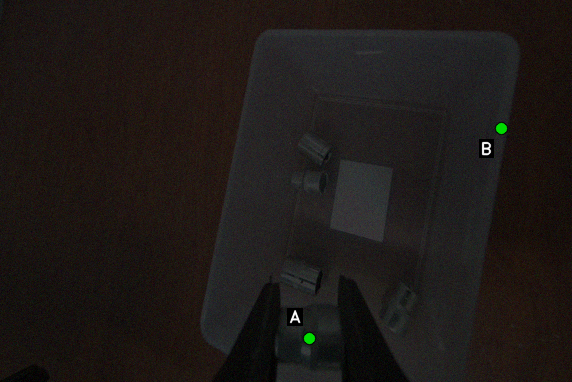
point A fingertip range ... 0.025 m
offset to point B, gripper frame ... right 0.067 m, up 0.056 m and forward 0.021 m
